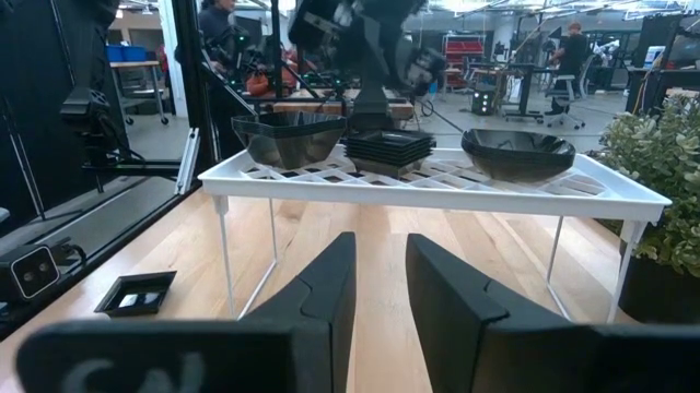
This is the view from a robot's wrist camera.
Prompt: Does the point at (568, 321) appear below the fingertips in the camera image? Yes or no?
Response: Yes.

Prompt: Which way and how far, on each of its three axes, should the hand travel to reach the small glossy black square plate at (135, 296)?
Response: I'd say 23.7 centimetres to the left, 17.1 centimetres down and 21.4 centimetres forward.

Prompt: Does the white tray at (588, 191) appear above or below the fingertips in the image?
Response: In the image, the white tray at (588, 191) is above the fingertips.

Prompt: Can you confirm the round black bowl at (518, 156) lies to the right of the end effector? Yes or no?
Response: yes

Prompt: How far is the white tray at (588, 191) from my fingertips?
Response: Distance is 25.1 centimetres.

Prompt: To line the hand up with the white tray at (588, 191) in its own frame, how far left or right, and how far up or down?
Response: To line the gripper up with the white tray at (588, 191) in its own frame, it should move 18.0 centimetres to the right and 3.9 centimetres down.

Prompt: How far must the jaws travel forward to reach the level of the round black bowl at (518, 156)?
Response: Estimated 18.2 centimetres.

